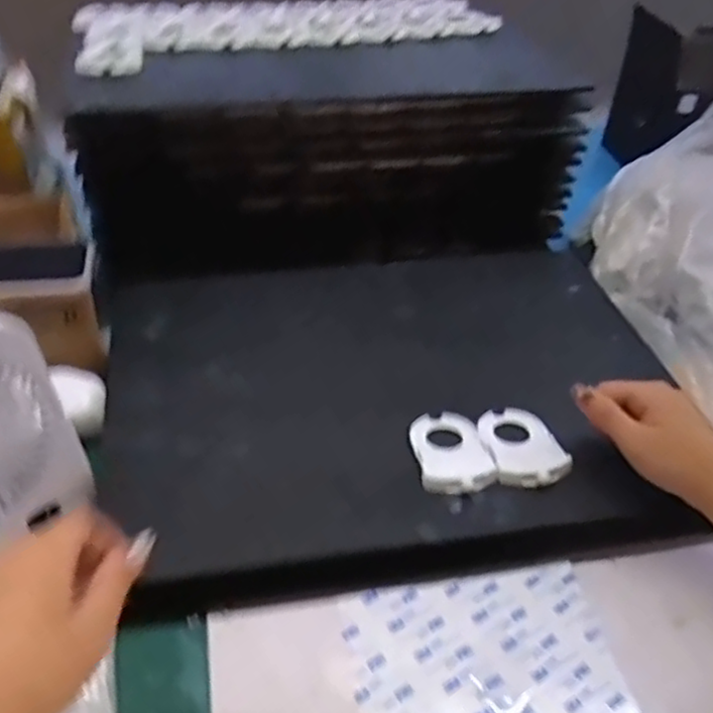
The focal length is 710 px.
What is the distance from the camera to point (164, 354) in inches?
24.24

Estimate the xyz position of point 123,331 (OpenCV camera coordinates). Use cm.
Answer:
(-21.4, -2.0, 66.4)

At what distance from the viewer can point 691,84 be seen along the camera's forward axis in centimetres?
93.4

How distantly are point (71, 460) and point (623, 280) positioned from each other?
1.939ft

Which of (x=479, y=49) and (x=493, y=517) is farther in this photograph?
(x=479, y=49)

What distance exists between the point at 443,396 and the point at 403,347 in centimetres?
5.5

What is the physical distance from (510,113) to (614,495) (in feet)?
1.234

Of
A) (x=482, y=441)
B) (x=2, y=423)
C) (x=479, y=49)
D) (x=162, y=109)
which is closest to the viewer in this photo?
(x=2, y=423)

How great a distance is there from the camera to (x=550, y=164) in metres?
0.762

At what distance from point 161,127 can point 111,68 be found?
0.078 meters

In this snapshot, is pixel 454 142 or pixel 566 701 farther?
pixel 454 142

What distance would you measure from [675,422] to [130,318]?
18.86 inches

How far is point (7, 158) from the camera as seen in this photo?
837 mm

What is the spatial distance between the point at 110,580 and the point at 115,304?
1.431 feet

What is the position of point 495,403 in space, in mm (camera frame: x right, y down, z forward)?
(115, 41, 590)

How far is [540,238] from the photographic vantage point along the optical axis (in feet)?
2.719

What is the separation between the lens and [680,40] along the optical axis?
3.002 ft

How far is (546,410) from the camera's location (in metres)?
0.571

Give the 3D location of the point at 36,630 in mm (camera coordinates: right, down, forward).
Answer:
(-128, 110, 272)

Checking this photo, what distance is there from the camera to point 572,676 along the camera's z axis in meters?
0.439

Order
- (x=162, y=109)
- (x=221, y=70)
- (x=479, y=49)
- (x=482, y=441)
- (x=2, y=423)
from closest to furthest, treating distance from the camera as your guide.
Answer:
(x=2, y=423)
(x=482, y=441)
(x=162, y=109)
(x=221, y=70)
(x=479, y=49)

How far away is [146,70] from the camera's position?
2.448 feet

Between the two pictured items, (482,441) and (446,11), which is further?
(446,11)
